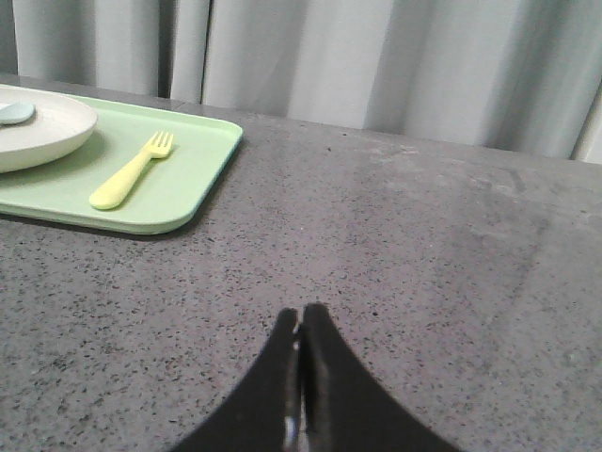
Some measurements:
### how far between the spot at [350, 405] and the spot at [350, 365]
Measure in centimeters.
~1.3 centimeters

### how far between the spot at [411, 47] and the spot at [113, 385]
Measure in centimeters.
~53.1 centimeters

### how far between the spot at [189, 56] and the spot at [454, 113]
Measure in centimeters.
~36.4 centimeters

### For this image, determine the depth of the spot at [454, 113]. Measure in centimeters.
62.5 centimeters or so.

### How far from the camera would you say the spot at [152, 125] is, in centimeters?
About 53.0 centimeters from the camera.

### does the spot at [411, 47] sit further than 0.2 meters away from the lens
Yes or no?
yes

